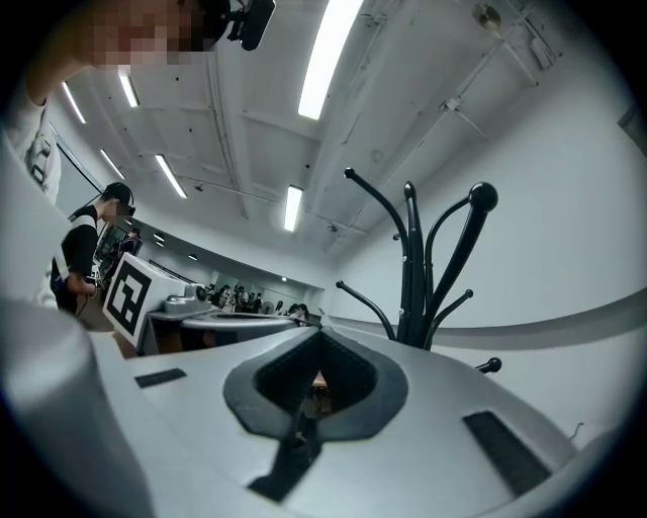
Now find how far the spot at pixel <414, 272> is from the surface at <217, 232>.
Approximately 14.7 feet.
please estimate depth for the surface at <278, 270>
Approximately 12.3 feet.
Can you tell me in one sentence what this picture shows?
A fisheye view in a white-walled room with long ceiling lights shows a pale surface with a dark pointed opening, a black rack with ball-tipped arms, a box-like device with a black-and-white marker, and people off to the left and in the background.
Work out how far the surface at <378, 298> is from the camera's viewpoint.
Approximately 6.1 feet.
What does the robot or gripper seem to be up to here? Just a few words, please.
Working near a black multi-armed rack
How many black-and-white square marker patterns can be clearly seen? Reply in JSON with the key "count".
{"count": 1}
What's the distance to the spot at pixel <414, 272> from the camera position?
Approximately 0.8 feet.
